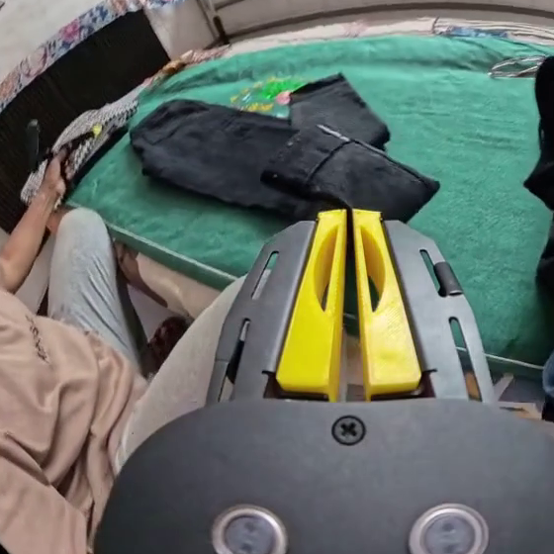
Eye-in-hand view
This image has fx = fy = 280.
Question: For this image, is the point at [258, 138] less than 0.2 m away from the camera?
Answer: no

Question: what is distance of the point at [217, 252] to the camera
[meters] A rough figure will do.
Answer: 0.41 m

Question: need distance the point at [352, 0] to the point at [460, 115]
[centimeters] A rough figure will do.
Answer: 134 cm

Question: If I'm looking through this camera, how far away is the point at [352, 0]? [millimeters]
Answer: 964 mm

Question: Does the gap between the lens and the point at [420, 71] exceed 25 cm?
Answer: yes

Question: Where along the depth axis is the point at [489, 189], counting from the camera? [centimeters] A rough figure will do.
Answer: 28 cm

